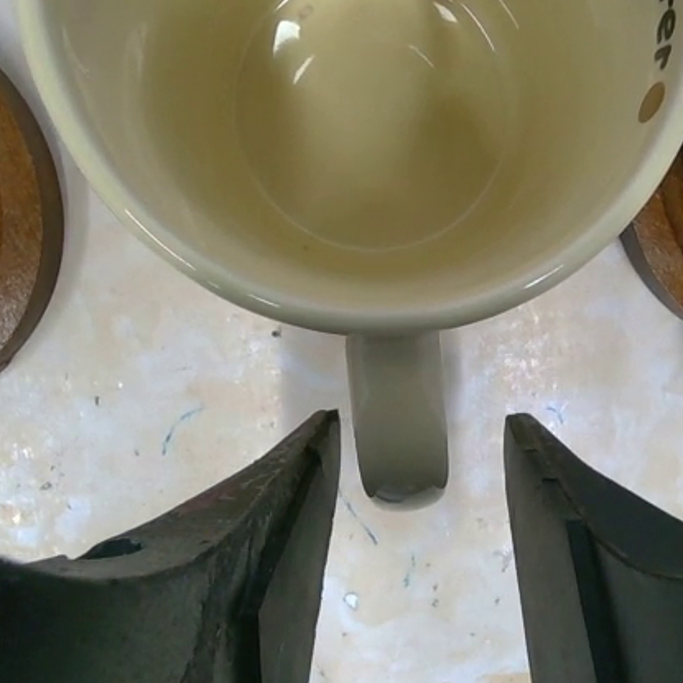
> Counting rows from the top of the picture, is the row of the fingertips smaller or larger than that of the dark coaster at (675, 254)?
Larger.
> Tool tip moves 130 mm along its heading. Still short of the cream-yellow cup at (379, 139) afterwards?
Nope.
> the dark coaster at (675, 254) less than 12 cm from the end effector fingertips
Yep.
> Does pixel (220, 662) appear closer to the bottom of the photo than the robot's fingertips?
Yep.
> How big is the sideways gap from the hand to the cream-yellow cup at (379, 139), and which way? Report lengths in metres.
left by 0.011
